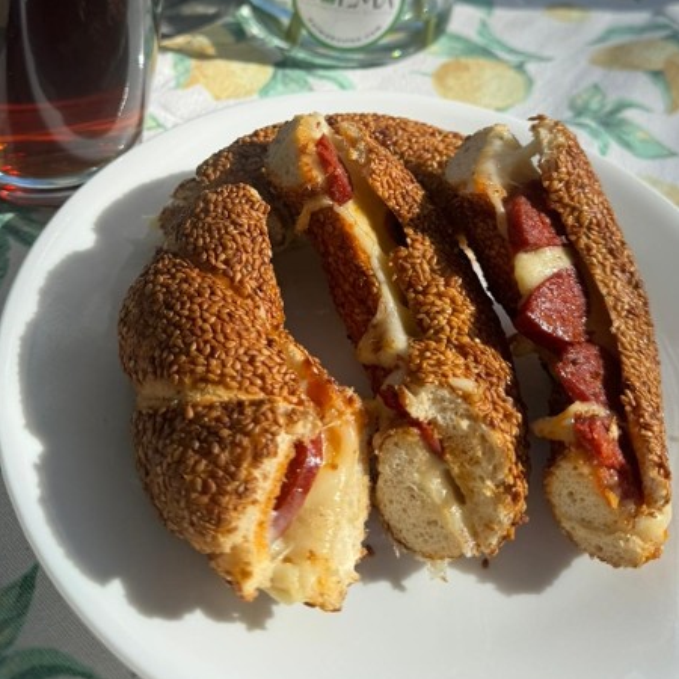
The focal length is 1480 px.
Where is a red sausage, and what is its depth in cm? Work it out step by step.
Location: (554, 311)
Opposite edges: (539, 344), (574, 269)
Size in pixels = √((574 − 539)² + (344 − 269)²) = 83 px
Actual size ≈ 2.0 cm
Distance from the camera = focal length × actual size ÷ size in pixels = 1480 × 2.0 ÷ 83 = 35.7 cm
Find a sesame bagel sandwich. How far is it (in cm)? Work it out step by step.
Location: (411, 340)
Opposite edges: (314, 113), (492, 554)
Size in pixels = √((492 − 314)² + (554 − 113)²) = 476 px
Actual size ≈ 11.1 cm
Distance from the camera = focal length × actual size ÷ size in pixels = 1480 × 11.1 ÷ 476 = 34.5 cm
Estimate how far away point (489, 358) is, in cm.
34.2
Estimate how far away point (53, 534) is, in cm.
30.7
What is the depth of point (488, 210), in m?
0.370
